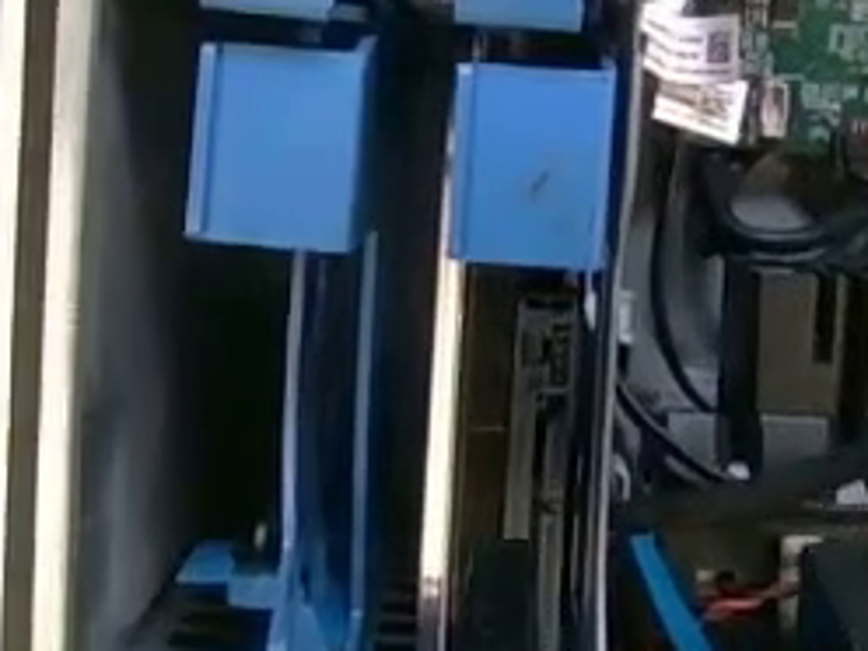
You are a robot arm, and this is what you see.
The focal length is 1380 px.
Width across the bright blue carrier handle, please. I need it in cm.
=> about 2.1 cm
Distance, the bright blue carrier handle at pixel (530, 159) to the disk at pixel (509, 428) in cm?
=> about 3.8 cm
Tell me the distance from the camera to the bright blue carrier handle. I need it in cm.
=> about 18.2 cm
